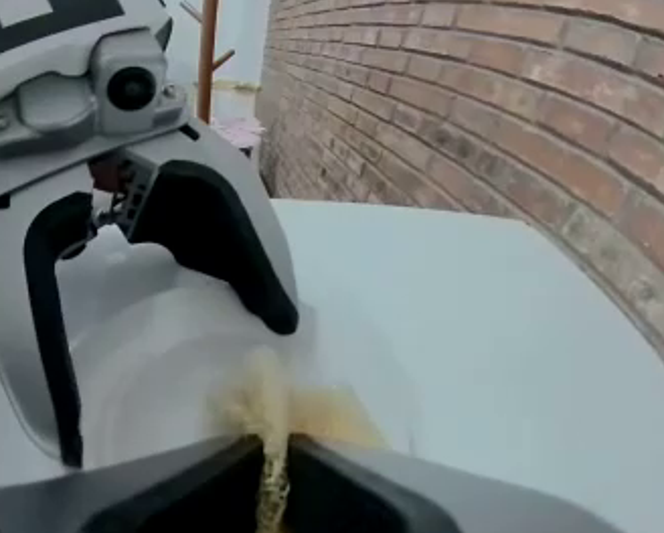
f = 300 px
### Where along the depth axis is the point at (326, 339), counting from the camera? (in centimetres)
17.6 cm

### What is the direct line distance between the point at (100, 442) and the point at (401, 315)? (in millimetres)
189 mm

